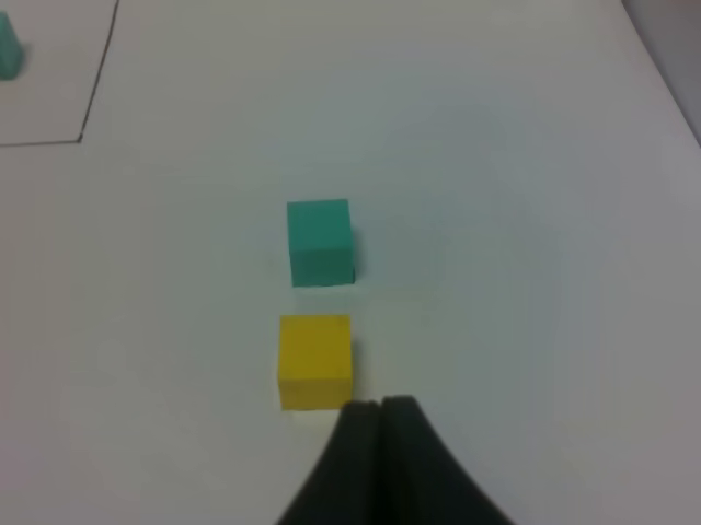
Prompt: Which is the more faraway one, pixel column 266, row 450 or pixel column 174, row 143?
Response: pixel column 174, row 143

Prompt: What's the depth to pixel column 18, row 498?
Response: about 35.0 cm

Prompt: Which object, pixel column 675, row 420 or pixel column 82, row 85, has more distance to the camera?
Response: pixel column 82, row 85

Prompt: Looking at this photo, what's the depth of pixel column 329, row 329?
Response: about 37.4 cm

